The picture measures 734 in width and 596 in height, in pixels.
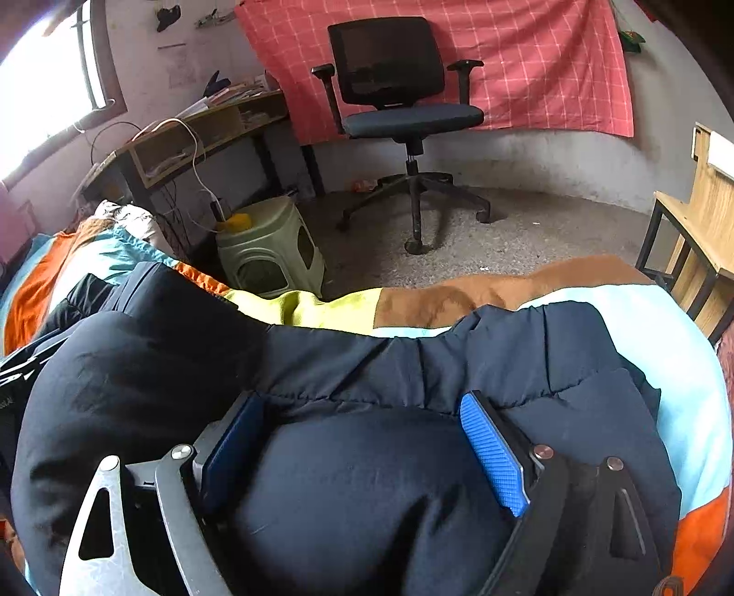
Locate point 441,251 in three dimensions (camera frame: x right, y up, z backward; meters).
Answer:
(0.291, 0.256, -1.004)

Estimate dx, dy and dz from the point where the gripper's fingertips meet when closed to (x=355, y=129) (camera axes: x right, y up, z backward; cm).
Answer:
(-2.5, 64.5, -63.0)

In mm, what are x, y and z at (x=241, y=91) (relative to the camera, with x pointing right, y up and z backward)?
(-554, 1044, -883)

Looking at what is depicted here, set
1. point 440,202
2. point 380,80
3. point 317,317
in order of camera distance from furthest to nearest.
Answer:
point 440,202 > point 380,80 > point 317,317

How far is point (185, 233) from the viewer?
96.9 cm

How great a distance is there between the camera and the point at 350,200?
1.429 meters

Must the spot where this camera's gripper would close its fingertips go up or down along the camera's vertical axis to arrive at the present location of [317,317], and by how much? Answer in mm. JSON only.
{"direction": "up", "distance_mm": 39}

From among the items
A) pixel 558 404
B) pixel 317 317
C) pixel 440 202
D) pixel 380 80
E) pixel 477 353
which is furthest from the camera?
pixel 440 202

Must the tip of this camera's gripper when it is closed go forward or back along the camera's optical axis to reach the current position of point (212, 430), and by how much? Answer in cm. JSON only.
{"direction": "back", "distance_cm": 5.0}

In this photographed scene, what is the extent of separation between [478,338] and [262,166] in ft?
5.805

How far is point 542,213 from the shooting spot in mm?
1081

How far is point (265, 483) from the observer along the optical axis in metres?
0.077

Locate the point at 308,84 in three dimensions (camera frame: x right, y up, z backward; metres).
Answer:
(-0.265, 1.149, -1.004)

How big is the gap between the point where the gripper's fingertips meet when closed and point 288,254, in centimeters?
69.6

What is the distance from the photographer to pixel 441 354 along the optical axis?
134mm

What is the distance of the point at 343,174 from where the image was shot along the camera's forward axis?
4.831ft

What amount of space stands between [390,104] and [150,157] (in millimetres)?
991

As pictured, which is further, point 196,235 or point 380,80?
point 196,235

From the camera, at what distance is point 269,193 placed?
1.548m

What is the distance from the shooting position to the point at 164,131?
0.518 m

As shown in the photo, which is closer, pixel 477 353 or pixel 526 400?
pixel 526 400

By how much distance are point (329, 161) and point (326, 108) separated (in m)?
0.353

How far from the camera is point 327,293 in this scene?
96.1 centimetres

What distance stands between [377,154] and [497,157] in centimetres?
64.0

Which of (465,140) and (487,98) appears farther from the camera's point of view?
(465,140)

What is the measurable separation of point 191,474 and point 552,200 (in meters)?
1.638

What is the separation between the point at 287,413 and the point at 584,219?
152.5cm
